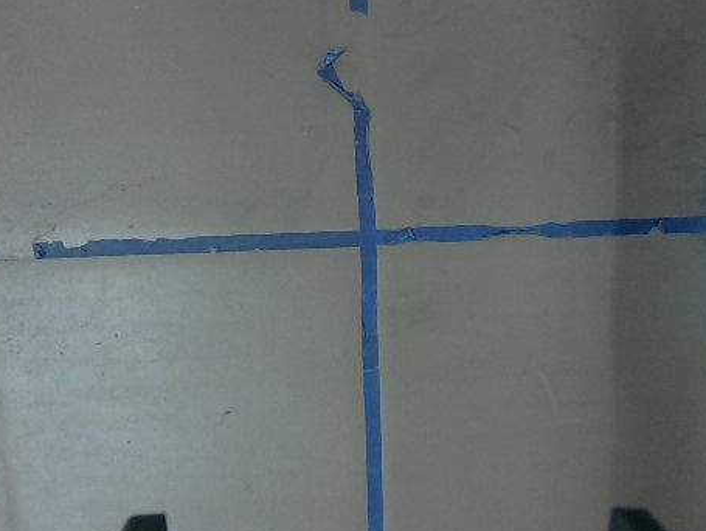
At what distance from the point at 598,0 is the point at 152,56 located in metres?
0.267

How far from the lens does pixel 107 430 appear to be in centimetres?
46.6

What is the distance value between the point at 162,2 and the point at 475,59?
19.0 centimetres

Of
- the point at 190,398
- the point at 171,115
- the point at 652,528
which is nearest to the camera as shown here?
the point at 652,528

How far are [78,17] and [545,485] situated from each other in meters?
0.415

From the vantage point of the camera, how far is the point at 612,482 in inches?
18.63

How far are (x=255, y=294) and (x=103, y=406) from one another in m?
0.125

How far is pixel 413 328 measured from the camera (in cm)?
45.6

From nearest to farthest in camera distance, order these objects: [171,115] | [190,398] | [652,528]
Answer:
[652,528] < [171,115] < [190,398]

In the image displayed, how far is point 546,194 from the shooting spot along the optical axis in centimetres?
44.4

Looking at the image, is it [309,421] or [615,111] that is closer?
[615,111]

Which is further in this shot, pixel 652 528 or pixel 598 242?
pixel 598 242

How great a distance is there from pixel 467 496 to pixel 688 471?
0.144m

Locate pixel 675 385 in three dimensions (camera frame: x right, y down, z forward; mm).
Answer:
(206, 77, 463)

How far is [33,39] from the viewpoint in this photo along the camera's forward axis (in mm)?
428

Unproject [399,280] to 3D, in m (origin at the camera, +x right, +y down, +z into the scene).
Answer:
(0.029, 0.009, 0.452)

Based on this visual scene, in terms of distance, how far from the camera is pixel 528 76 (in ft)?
1.419

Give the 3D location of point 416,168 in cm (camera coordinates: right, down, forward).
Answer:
(3.9, -6.0, 44.1)

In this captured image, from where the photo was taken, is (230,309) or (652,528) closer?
(652,528)

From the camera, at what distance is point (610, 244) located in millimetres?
449

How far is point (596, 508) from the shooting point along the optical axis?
47.6 centimetres

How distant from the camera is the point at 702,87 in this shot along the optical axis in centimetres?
43.4

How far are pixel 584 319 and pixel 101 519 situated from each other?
34.2cm
